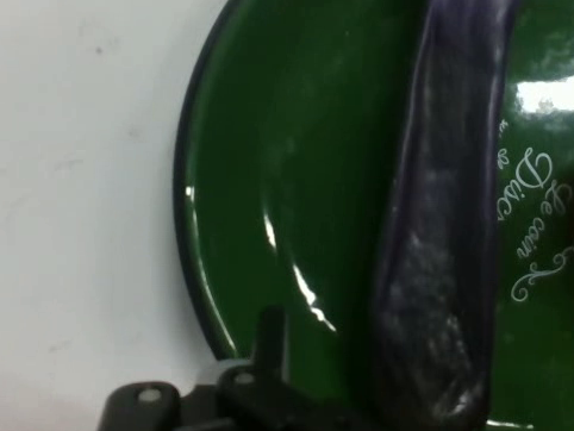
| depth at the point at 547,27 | 0.235 meters |
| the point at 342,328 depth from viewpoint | 0.231 meters |
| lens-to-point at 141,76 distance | 0.249 meters |
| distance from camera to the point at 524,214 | 0.231 meters |
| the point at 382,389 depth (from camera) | 0.208 meters |
